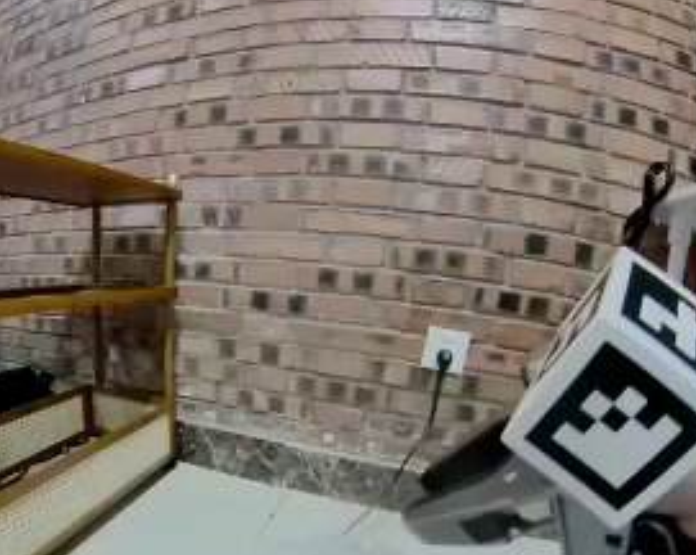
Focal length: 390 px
Input: Give me the range from the camera to the spot at x=556, y=317. Answer in millimetres.
Output: 770
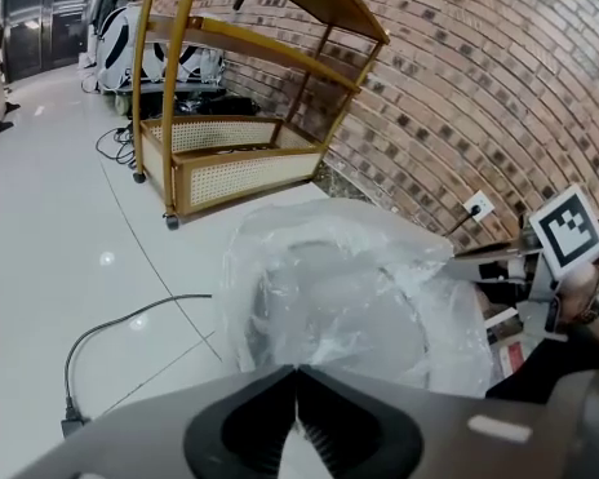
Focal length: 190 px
Input: Give me the range from the camera to the spot at x=165, y=258. Answer in millimetres.
Output: 408
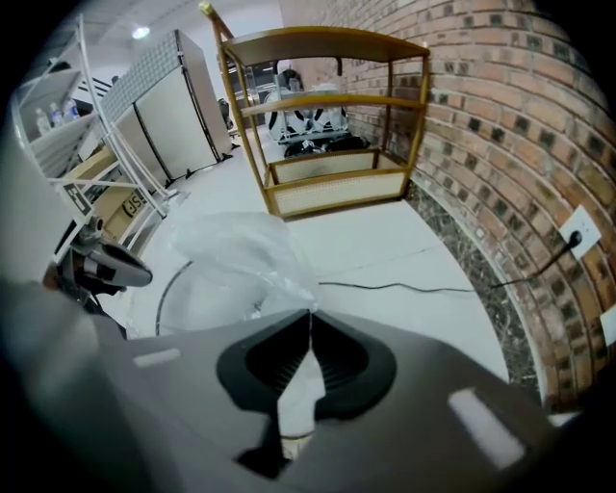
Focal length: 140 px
Input: Give me the range from the camera to the spot at x=345, y=181. Answer in millimetres.
Output: 542
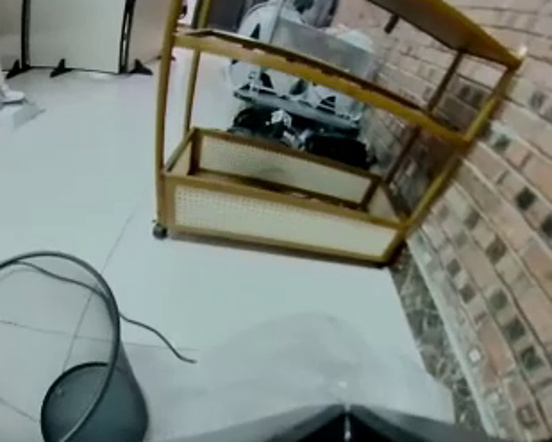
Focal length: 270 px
Input: Give me the range from the camera to the spot at x=334, y=161. Answer in millimetres.
Output: 886
